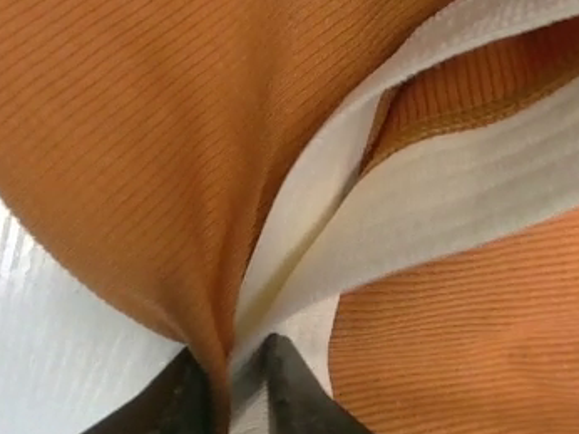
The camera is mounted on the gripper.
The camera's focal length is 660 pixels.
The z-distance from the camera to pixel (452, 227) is 12 cm.
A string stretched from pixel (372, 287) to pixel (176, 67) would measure 6 cm.
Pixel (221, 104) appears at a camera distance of 13 cm.
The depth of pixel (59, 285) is 15 cm.
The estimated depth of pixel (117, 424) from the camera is 9 cm.
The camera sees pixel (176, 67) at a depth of 13 cm.
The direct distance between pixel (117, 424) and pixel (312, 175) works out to 6 cm.
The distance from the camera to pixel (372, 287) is 14 cm.
